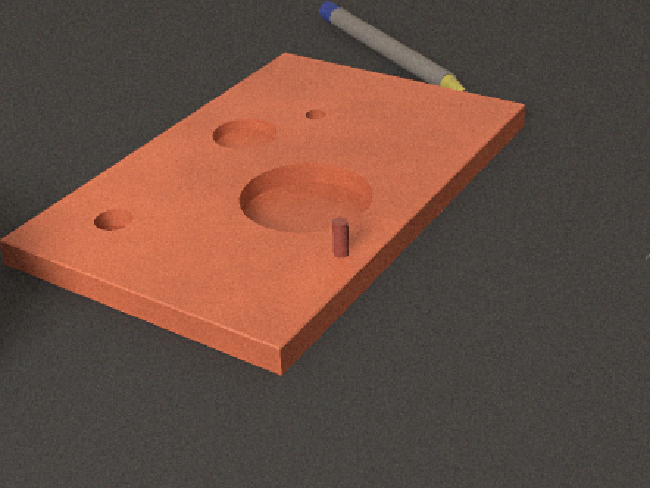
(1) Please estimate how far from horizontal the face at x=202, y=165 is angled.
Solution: 0 degrees
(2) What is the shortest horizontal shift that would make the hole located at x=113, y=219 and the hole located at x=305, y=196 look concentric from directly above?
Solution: 6.6 centimetres
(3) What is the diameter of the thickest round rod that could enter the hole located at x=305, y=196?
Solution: 4.6 centimetres
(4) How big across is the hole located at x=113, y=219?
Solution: 1.3 centimetres
